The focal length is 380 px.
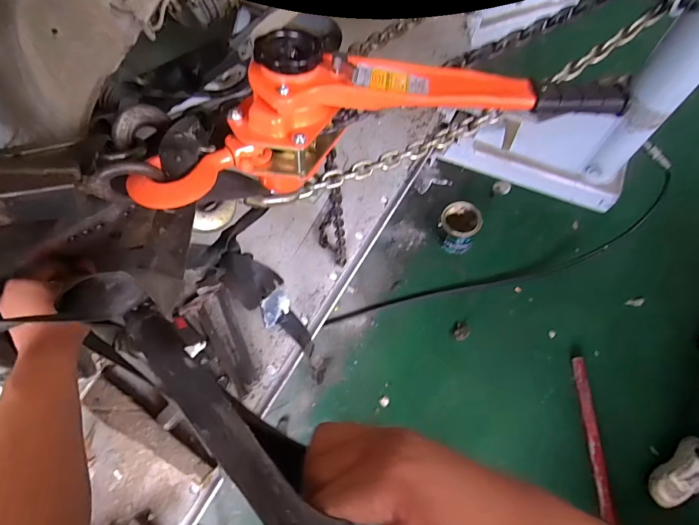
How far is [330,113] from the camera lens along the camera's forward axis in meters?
0.491

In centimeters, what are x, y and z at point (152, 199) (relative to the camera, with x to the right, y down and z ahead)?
(-21.9, -7.0, 42.6)

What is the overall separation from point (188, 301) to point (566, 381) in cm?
129.6

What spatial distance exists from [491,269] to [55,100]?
149.5 cm

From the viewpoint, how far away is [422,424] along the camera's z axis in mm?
1353

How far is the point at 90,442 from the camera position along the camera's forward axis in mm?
883

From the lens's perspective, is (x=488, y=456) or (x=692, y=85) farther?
(x=488, y=456)

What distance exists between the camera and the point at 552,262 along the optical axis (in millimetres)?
1653

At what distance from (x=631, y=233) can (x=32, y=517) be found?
192.4 cm

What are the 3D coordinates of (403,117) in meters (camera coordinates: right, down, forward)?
(0.183, -0.487, 1.283)

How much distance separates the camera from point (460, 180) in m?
1.793

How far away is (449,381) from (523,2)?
1.484 metres

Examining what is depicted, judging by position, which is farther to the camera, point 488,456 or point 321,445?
point 488,456

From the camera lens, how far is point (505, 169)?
56.42 inches

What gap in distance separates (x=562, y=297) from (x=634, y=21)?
1.057 meters

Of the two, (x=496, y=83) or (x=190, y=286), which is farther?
(x=190, y=286)

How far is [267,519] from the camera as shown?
0.229 m

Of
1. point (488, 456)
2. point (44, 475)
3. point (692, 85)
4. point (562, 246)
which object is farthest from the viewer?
point (562, 246)

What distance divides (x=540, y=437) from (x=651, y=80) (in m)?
1.113

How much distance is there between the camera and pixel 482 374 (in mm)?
1387

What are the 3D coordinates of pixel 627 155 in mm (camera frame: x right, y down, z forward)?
(883, -339, 1213)

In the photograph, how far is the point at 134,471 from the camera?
2.862 feet

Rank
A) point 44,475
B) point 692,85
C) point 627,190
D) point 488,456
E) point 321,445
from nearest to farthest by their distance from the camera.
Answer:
point 321,445, point 44,475, point 692,85, point 488,456, point 627,190
